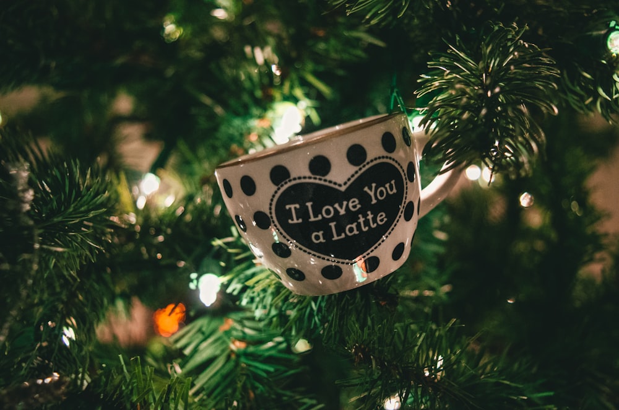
point (60, 189) range from camera:
7.4 inches
farther from camera (the white mug @ (332, 204) vs the mug handle @ (436, 183)):
The mug handle
the mug rim @ (312, 138) distance to camera:
7.6 inches
point (614, 55) distance from viewpoint:
7.5 inches
point (264, 280) distance from lens:
8.8 inches
depth to point (69, 179):
7.6 inches
